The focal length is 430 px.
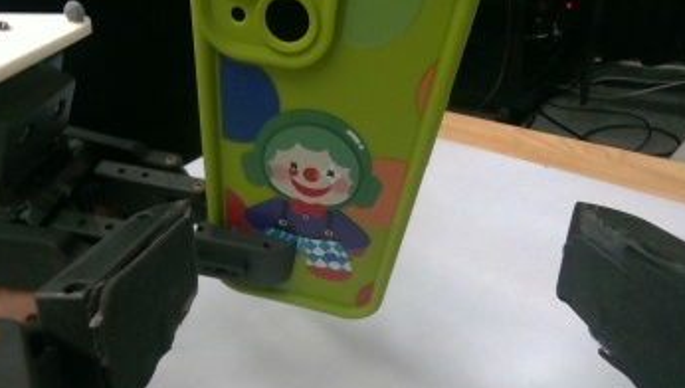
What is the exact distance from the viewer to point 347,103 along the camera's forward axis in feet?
0.421

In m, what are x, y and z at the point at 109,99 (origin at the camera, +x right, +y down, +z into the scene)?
(-0.563, -0.228, 1.027)

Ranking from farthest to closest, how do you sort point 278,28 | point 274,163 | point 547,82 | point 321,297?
point 547,82 → point 321,297 → point 274,163 → point 278,28

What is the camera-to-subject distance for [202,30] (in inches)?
4.70

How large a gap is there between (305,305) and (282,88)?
0.099 metres

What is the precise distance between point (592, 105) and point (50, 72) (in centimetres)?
198.2

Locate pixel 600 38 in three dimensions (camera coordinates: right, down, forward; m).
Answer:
(1.166, -0.701, 1.957)

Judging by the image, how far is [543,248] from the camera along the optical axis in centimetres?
35.7

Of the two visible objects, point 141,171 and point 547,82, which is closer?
point 141,171

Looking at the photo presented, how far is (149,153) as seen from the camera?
198 mm

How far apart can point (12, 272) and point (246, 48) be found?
0.387ft

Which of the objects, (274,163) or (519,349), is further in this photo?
(519,349)

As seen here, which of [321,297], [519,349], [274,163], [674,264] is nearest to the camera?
[674,264]

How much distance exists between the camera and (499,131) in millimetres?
556

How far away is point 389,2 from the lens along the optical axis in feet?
0.358

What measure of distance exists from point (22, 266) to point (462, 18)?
16.5 centimetres

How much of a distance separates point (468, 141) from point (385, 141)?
1.458 feet

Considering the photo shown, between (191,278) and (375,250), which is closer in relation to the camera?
(191,278)

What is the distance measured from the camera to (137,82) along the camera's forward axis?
3.477 ft

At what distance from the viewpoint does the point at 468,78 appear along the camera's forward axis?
168.7 cm

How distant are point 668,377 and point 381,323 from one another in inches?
10.56

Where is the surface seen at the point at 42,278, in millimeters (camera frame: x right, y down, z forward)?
(-108, 30, 152)

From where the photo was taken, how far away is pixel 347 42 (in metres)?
0.117
